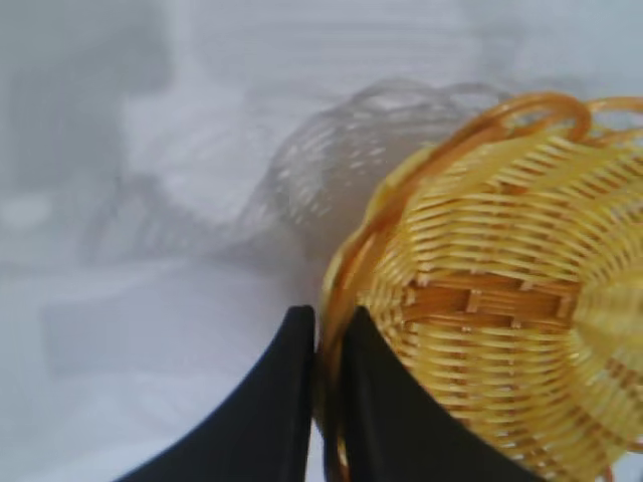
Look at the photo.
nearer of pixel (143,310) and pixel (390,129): Pixel (143,310).
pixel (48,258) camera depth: 0.152 m.
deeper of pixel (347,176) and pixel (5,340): Pixel (347,176).
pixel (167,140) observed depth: 0.162 m.
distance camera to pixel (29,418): 0.157 m.
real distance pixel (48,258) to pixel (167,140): 0.049 m.
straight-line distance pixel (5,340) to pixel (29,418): 0.026 m.
